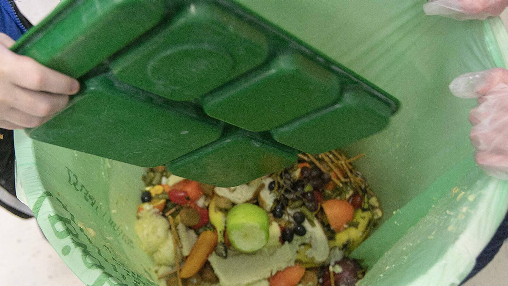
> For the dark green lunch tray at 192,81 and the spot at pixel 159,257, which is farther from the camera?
spot at pixel 159,257
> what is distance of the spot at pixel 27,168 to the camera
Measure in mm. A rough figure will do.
531
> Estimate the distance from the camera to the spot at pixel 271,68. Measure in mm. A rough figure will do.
434
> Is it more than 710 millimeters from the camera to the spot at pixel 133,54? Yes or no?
No.
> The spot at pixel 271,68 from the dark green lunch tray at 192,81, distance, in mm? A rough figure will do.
65
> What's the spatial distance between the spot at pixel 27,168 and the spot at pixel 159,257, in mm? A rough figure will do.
225
